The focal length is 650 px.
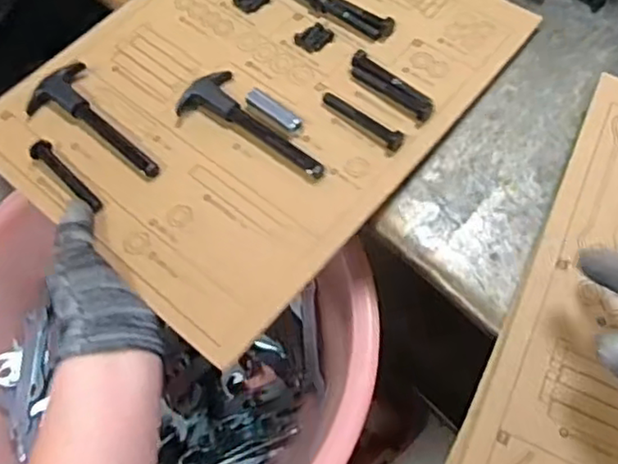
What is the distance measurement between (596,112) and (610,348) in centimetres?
20.1

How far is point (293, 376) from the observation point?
0.633m

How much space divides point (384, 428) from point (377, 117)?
630mm

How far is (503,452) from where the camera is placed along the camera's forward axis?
0.377 m

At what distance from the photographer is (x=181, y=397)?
0.613m

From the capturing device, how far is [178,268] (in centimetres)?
45.1

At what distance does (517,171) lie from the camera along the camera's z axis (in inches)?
19.00

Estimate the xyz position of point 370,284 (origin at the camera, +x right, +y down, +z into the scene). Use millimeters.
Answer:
(53, 41, 534)

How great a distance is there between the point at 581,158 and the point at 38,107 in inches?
16.68

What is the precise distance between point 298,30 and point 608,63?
0.858ft

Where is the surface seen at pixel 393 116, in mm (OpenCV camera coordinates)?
(67, -90, 489)

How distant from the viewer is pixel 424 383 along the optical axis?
3.253 ft

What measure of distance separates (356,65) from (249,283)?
0.643ft

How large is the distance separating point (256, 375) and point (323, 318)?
91 mm

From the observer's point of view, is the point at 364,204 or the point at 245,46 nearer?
the point at 364,204

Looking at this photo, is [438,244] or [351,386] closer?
[438,244]

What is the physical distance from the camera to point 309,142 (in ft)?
1.624

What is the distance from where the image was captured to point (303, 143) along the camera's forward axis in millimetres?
495

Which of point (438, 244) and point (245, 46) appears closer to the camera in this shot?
point (438, 244)

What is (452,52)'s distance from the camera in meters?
0.519

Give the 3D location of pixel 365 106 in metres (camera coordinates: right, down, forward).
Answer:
(0.045, -0.100, 0.498)
